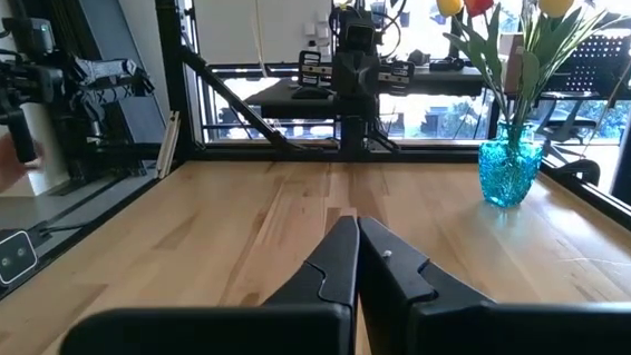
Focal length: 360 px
Question: Estimate the camera's range to the spot at pixel 233,161. I need it in feet. Number only.
Answer: 2.5

Question: Compare the depth of the spot at pixel 388,145 and the spot at pixel 580,122; which is closer to the camera?
Answer: spot at pixel 388,145

Question: What's the range from the camera to the spot at pixel 514,69 (feet)? Number only.
Answer: 1.6

Question: Quick one: depth of the spot at pixel 240,8 (feet)? Number only.
Answer: 10.9

Question: Range to the spot at pixel 141,128 (feet)? Number only.
Answer: 10.6

Question: How far back from the lens is the spot at pixel 298,15 (feet)? Number only.
Answer: 10.8

